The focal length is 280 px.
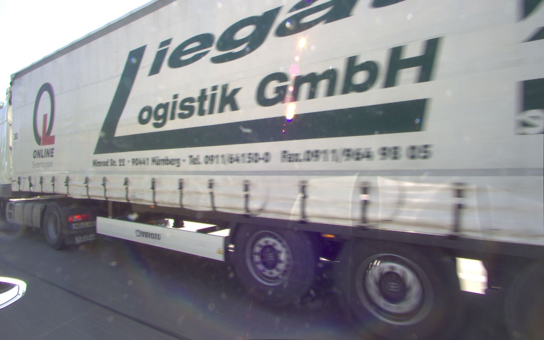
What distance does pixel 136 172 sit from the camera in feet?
14.1

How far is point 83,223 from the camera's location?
5.37m

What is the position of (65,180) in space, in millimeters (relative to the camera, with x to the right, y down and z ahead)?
(-4155, 103, 5574)

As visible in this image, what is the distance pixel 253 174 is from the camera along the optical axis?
120 inches

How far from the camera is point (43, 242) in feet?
21.7

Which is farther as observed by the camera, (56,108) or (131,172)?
(56,108)

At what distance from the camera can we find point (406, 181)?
247 cm

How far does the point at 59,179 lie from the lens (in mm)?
5711

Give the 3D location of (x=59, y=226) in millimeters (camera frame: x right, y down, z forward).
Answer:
(-4451, 1033, 5819)

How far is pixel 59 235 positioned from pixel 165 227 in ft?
6.78

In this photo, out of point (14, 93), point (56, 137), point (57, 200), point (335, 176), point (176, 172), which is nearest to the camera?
point (335, 176)

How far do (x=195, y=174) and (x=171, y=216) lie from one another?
1.30 m

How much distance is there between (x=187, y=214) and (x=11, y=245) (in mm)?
5207

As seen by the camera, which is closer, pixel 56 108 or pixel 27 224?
pixel 56 108

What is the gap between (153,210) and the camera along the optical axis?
4840 mm

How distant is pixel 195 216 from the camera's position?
3.95m

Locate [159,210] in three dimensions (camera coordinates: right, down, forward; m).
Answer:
(-2.00, 0.61, 4.93)

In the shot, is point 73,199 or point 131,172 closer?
point 131,172

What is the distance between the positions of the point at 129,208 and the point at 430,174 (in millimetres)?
4858

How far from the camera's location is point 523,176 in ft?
6.10

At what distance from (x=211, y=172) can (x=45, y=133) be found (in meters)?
5.03

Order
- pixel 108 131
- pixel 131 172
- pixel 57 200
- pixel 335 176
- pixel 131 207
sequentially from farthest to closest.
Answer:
pixel 57 200, pixel 131 207, pixel 108 131, pixel 131 172, pixel 335 176

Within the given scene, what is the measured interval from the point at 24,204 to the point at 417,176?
28.7 feet
